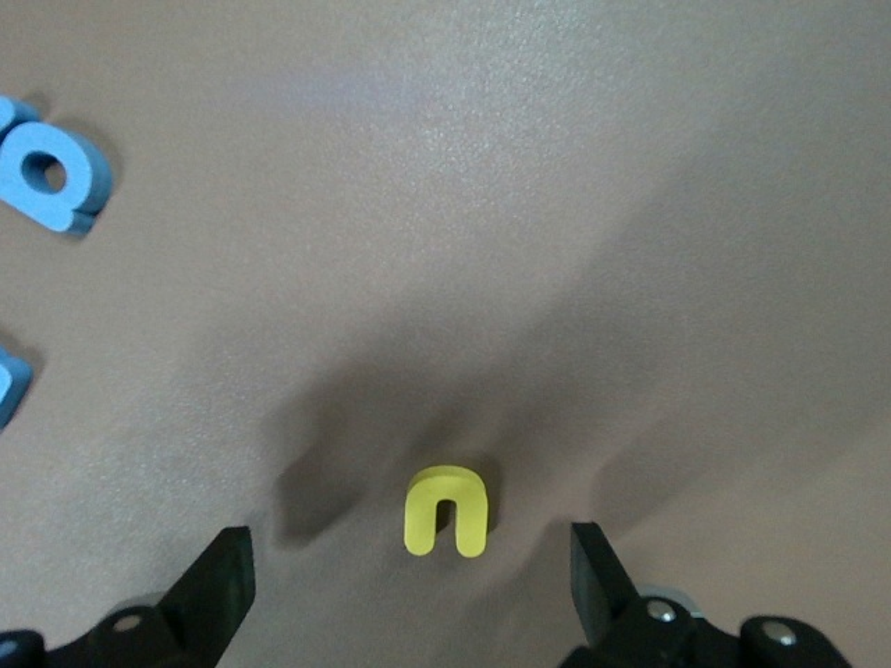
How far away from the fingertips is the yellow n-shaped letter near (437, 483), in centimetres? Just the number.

2.7

